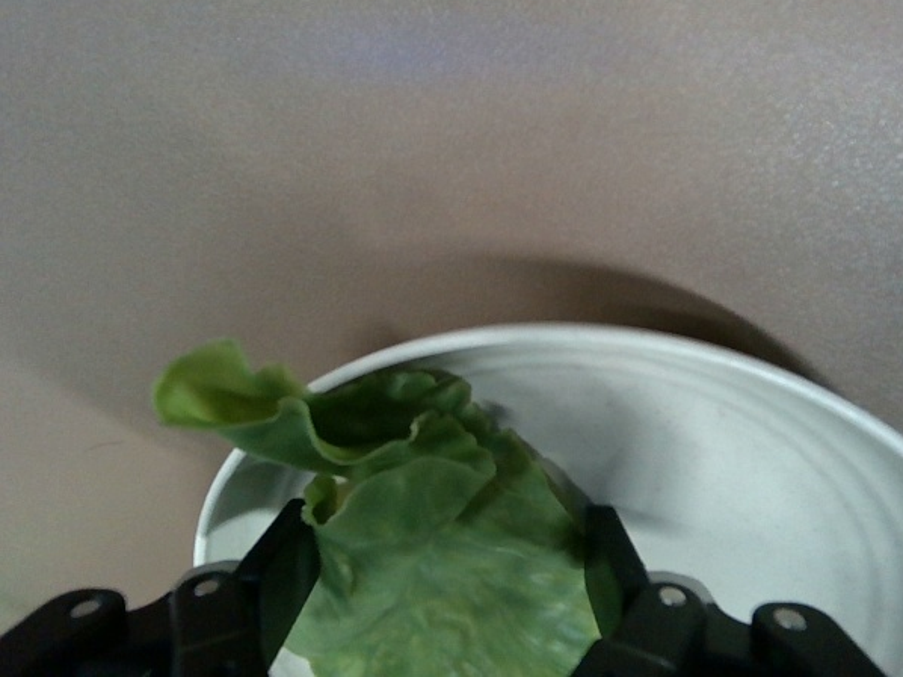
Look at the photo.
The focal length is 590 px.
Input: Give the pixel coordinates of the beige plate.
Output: column 754, row 451
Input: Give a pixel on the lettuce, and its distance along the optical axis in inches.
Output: column 425, row 541, 5.0 inches
